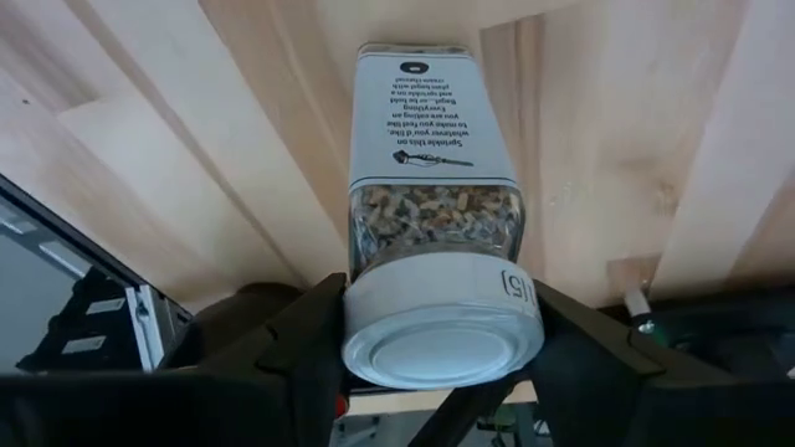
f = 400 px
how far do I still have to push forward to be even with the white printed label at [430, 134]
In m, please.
0.009 m
